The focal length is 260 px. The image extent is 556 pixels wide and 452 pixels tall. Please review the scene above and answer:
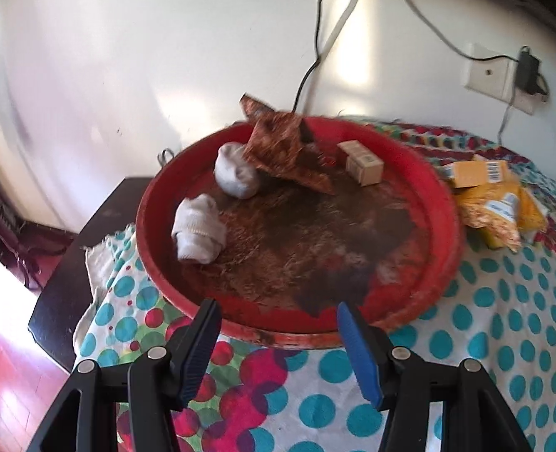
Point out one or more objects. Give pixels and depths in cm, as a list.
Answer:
- small box (363, 162): 27.4 cm
- brown snack packet (283, 146): 23.1 cm
- round red tray (445, 213): 21.8 cm

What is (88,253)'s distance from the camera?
42.9cm

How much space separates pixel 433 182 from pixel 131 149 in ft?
2.14

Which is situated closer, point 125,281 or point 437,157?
point 125,281

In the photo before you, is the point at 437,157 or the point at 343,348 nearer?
the point at 343,348

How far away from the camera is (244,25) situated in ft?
1.06

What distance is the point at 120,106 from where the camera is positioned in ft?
1.54

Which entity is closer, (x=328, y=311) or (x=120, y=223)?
(x=328, y=311)

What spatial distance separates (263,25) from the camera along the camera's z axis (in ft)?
1.04

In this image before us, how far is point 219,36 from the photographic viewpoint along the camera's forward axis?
0.34m

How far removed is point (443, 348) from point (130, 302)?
0.874ft

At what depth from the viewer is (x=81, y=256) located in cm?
42.6

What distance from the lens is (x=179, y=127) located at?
0.49 metres

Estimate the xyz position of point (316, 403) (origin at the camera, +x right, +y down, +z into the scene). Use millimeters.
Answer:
(25, 115, 136)

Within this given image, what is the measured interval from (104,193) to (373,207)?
829 mm

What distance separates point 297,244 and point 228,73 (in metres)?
0.35

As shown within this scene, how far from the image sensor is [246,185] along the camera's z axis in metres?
0.26

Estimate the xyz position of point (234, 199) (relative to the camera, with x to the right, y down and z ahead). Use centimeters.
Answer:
(-4.9, -2.9, 28.2)
